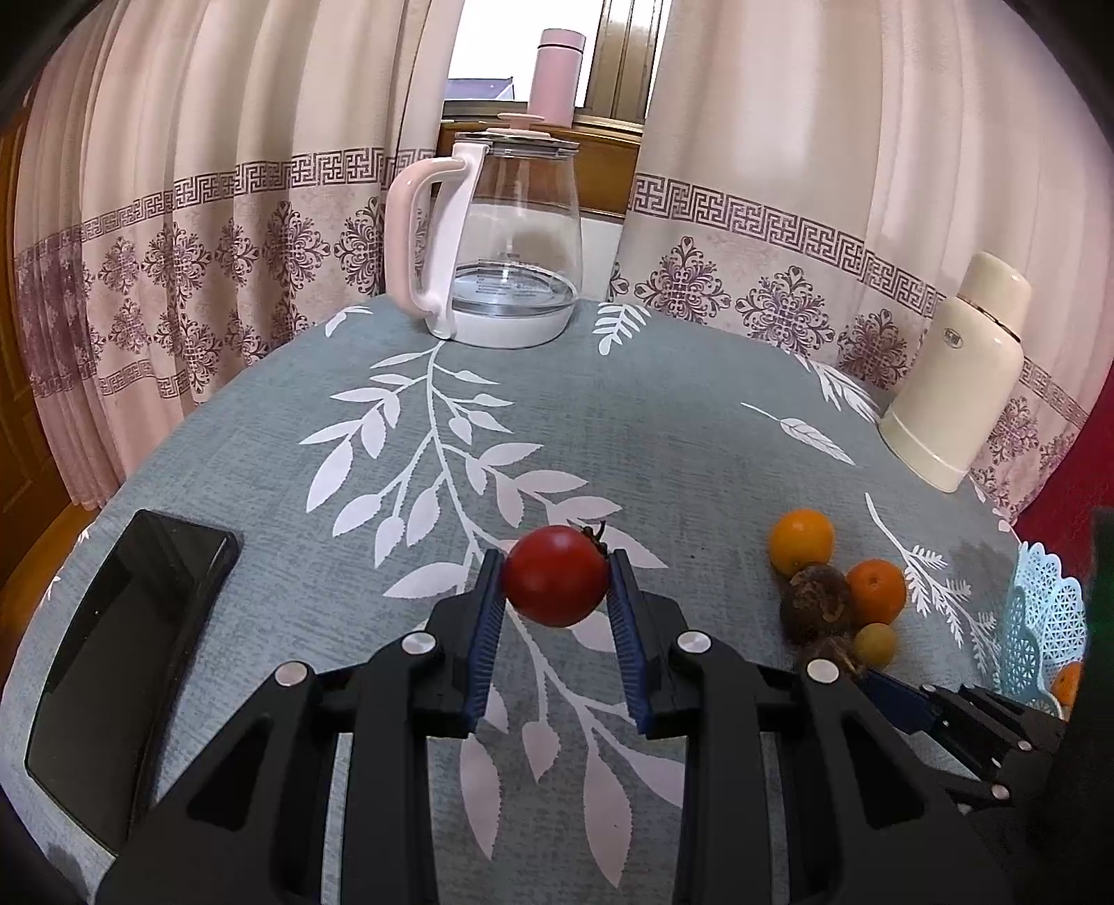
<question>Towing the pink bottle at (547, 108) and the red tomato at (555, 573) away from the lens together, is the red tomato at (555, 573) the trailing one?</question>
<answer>yes</answer>
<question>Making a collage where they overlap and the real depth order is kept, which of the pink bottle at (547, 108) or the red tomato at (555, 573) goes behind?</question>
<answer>the pink bottle</answer>
